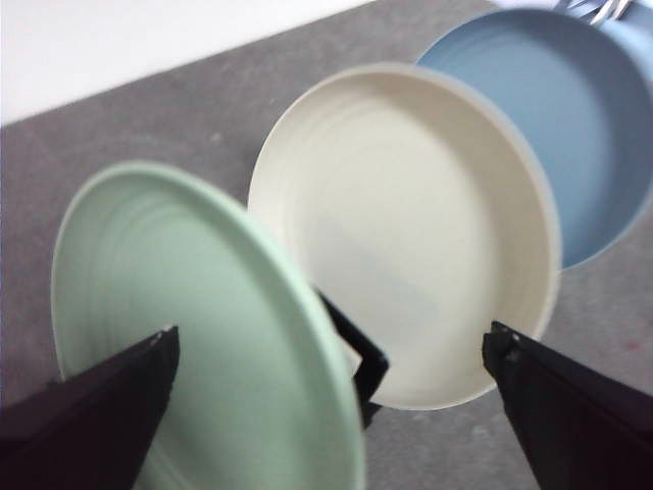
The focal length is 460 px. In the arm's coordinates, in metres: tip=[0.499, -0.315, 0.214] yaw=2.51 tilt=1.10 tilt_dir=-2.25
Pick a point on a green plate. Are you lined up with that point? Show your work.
Green plate: pixel (157, 250)
Where the gripper would land if it went straight down: (321, 417)
Gap right in the picture ≈ -0.078 m
Gap up in the picture ≈ 0.077 m
Picture right, in the arm's axes = (cos(yaw), sin(yaw)) = (cos(2.51), sin(2.51)) = (-0.807, 0.590)
Picture up, in the arm's axes = (-sin(yaw), cos(yaw)) = (-0.590, -0.807)
Move = gap right × picture right + gap up × picture up = -0.078 × (-0.807, 0.590) + 0.077 × (-0.590, -0.807) = (0.018, -0.108) m
New position = tip + move = (0.499, -0.315) + (0.018, -0.108) = (0.517, -0.423) m
Distance to move = √(0.018² + (-0.108)²) = 0.109 m
Lined up (within 0.02 m)? 0.109 ≥ 0.02, so no
